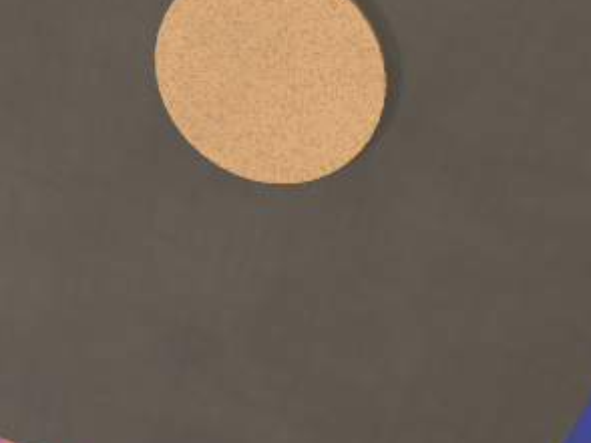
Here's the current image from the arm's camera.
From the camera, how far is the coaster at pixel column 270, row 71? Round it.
About 39 centimeters.
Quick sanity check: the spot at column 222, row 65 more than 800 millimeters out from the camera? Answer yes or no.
No.
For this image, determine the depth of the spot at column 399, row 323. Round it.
About 44 centimeters.
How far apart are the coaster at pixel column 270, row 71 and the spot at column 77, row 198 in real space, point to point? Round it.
About 12 centimeters.
